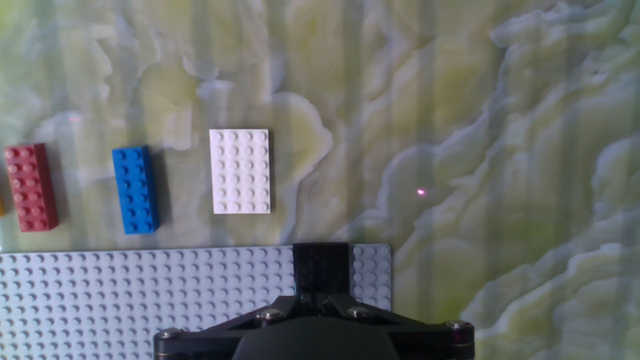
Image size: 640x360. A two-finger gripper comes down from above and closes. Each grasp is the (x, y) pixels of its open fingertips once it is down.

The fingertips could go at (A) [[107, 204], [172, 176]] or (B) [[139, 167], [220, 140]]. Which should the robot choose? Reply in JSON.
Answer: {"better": "A", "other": "finger_hits_object"}

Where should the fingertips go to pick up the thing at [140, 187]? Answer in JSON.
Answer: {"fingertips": [[102, 190], [174, 185]]}

